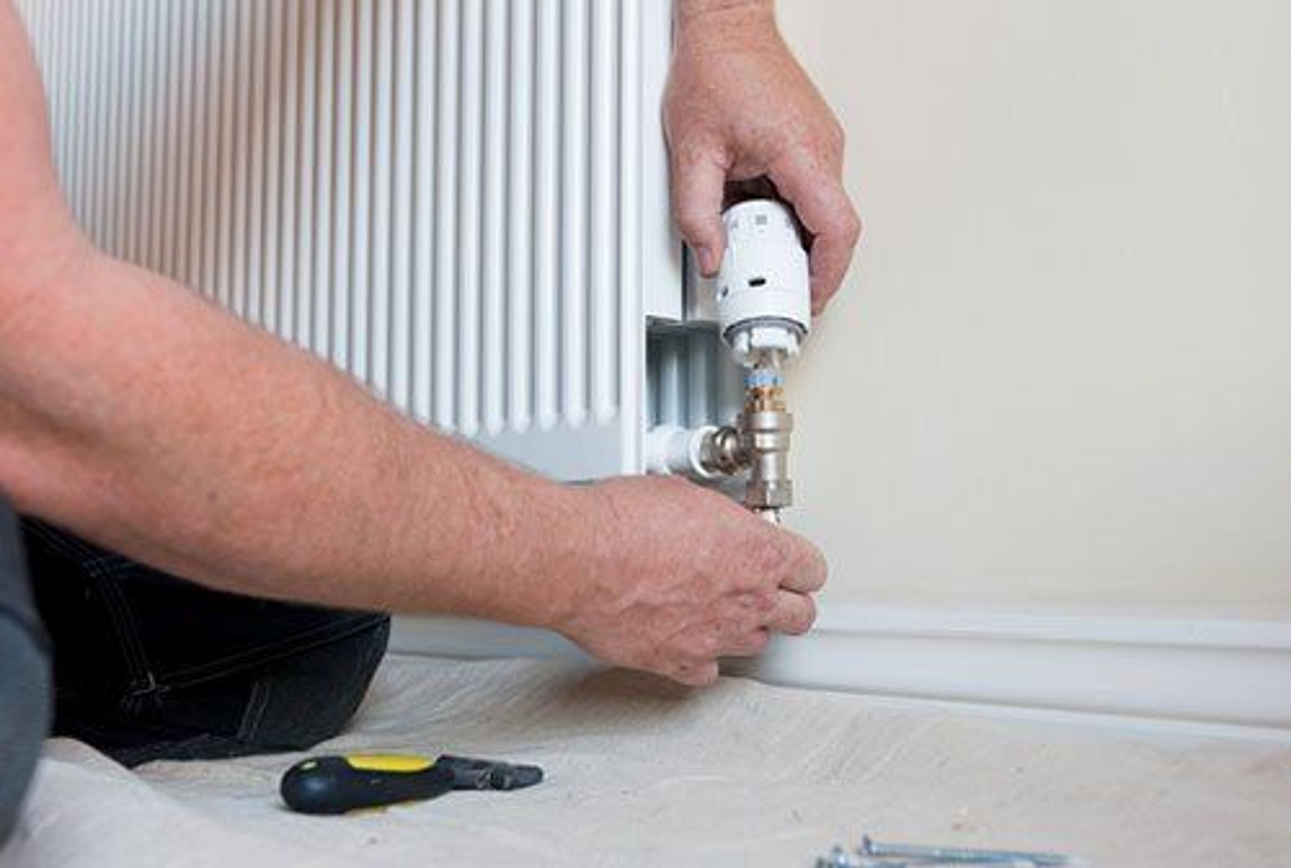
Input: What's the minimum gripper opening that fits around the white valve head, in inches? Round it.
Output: 2 in.
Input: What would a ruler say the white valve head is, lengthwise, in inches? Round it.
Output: 3 in.
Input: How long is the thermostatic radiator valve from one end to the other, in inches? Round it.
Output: 6 in.
